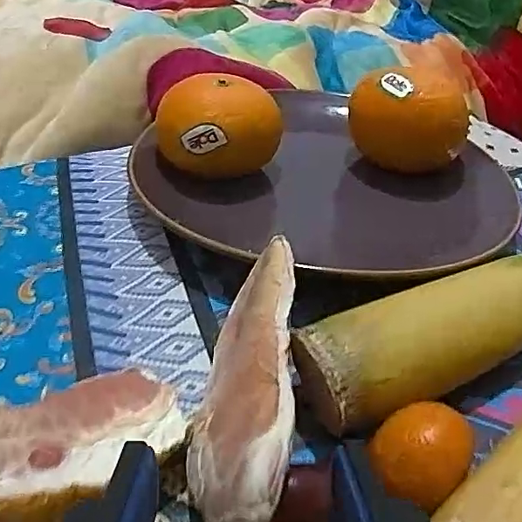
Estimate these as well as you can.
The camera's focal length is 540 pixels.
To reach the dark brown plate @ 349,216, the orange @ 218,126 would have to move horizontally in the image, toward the right.
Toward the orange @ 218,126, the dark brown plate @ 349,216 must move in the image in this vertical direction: up.
